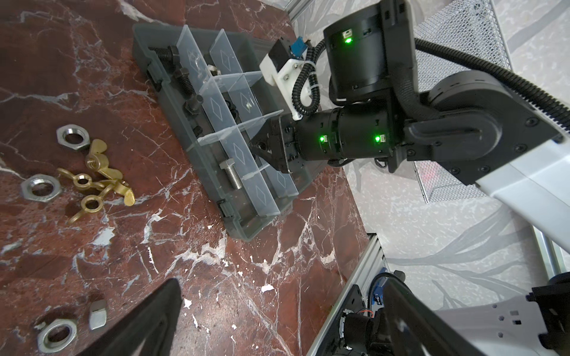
the silver screw forward offset from the jaw tips along the gripper's pointing direction - 234 mm
